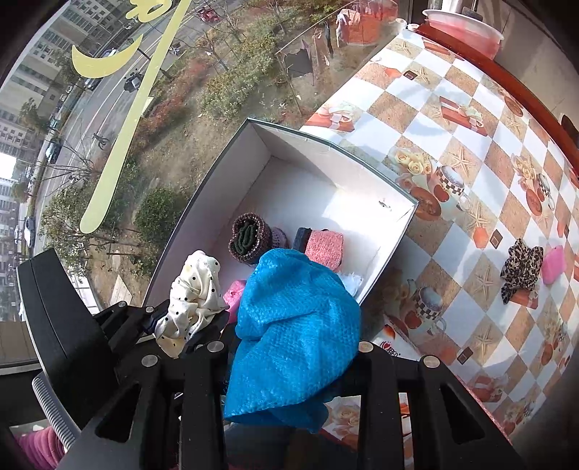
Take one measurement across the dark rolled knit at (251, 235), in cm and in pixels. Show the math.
Actual size: about 5.1 cm
Opposite edges: (232, 255), (265, 221)
Size in the image = sqrt((265 - 232)^2 + (255 - 221)^2) = 47 px
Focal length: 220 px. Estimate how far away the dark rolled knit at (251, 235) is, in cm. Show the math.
Distance = focal length * actual size / size in the image = 220 * 5.1 / 47 = 23.9 cm
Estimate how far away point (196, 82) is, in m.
1.444
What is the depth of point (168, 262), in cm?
23.3
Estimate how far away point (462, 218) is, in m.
0.240
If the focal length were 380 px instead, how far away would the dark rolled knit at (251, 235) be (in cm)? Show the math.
Distance = focal length * actual size / size in the image = 380 * 5.1 / 47 = 41.2 cm
